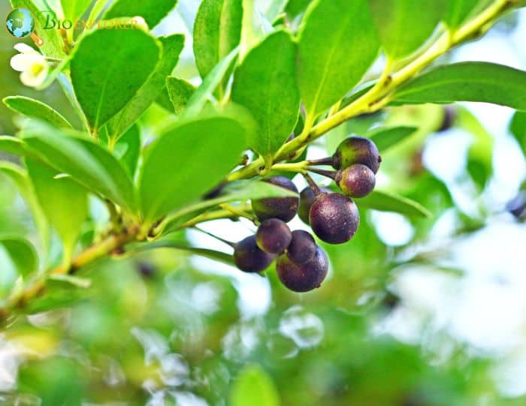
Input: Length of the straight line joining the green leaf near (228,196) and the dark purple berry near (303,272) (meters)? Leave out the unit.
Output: 0.024
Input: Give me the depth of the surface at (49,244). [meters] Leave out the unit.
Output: 0.174
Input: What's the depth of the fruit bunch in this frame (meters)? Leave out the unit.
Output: 0.133
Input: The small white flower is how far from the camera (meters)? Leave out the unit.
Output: 0.125
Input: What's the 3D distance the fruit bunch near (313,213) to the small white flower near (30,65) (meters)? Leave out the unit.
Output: 0.042
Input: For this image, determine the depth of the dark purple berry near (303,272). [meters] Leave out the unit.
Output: 0.138
